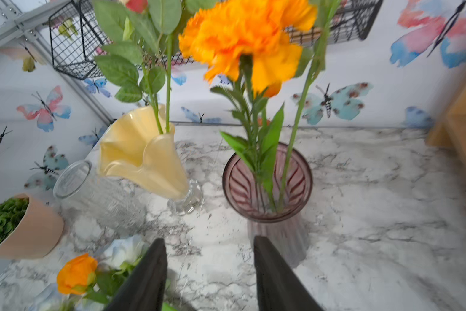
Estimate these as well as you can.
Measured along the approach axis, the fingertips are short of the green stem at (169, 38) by 181 mm.
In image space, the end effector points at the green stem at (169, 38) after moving up.
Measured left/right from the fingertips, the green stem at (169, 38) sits 42 mm left.
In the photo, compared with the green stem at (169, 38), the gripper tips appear lower.
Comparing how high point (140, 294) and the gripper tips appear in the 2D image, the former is lower.
